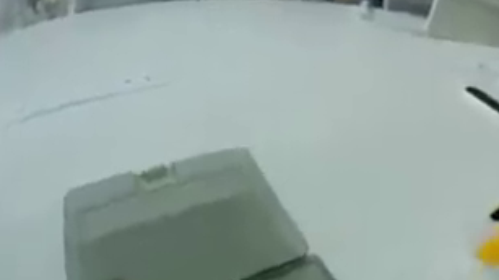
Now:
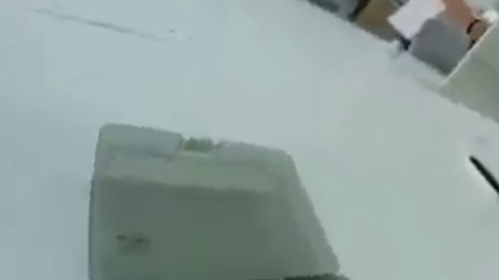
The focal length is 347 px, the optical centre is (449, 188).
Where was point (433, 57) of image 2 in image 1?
[409, 4]
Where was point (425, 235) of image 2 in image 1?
[424, 181]
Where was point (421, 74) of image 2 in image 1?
[400, 24]
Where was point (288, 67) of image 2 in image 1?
[251, 66]
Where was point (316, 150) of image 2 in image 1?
[291, 134]
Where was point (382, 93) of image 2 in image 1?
[358, 55]
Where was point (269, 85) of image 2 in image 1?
[233, 90]
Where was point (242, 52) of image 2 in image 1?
[202, 71]
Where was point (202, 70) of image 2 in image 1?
[164, 104]
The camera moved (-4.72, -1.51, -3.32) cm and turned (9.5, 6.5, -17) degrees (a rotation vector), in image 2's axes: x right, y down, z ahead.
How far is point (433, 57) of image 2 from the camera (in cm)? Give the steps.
Same point in image 1: (409, 4)
Lens distortion: too large to triangulate
Estimated depth ≈ 156.0 cm
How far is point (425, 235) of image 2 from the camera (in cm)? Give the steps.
Same point in image 1: (424, 181)
Lens distortion: small
Without the rotation = (424, 181) rotated by (-9.5, -6.5, 17) degrees = (379, 225)
Shift in x = 379 − 425 = -46 px
Pixels from centre = 379 − 449 = -70 px
Depth = (focal length × move right − pixels from centre × move ahead) ÷ shift = (347 × (-4.72) − (-70) × (-3.32)) ÷ (-46) = (-1637.84 − 232.4) ÷ (-46) = -1870.24 ÷ (-46) = 40.7 cm
